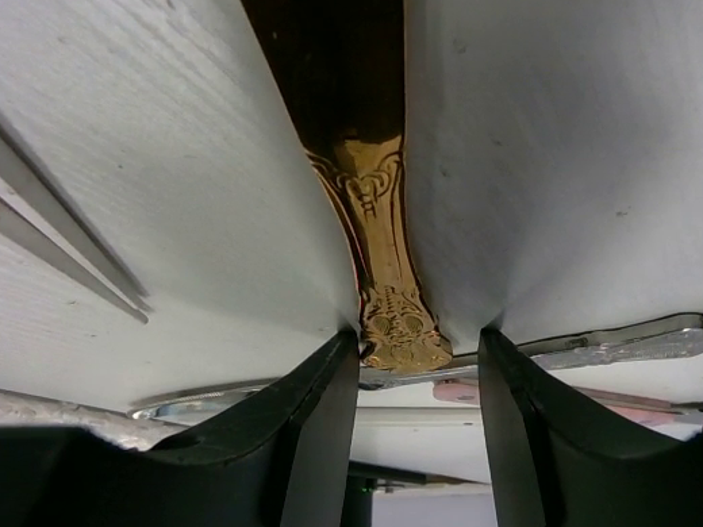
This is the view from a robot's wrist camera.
If this photo were flipped horizontally, which side would the silver utensil at pixel x=638, y=338 be on, left or right? Format: JSON
=> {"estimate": "left"}
Sliding the camera sideways to centre the silver utensil at pixel x=638, y=338, which way should it move, left or right? Format: JSON
=> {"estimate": "right"}
When painting this scene from back to front, would the ornate gold utensil handle at pixel x=380, y=233 be painted after the silver utensil at pixel x=638, y=338? Format: JSON
=> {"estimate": "yes"}
